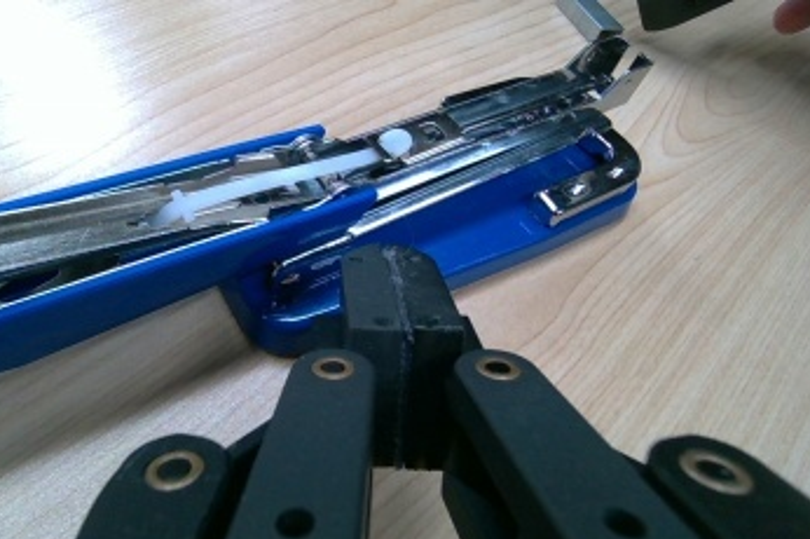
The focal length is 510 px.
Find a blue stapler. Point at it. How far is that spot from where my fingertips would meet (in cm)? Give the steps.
Where the fingertips would meet: pixel (377, 290), depth ≈ 11.2 cm
Blue stapler: pixel (478, 181), depth ≈ 12.9 cm
Ahead = object depth - fingertip depth = 12.9 - 11.2 = 1.7 cm
Right of the fingertips ≈ 2.7 cm
Down from the fingertips ≈ -2.7 cm
Straight-line distance = sqrt(ahead^2 + right^2 + down^2) = sqrt(1.7^2 + 2.7^2 + (-2.7)^2) = 4.2 cm
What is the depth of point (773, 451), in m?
0.12
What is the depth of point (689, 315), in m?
0.14
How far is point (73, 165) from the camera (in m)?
0.15
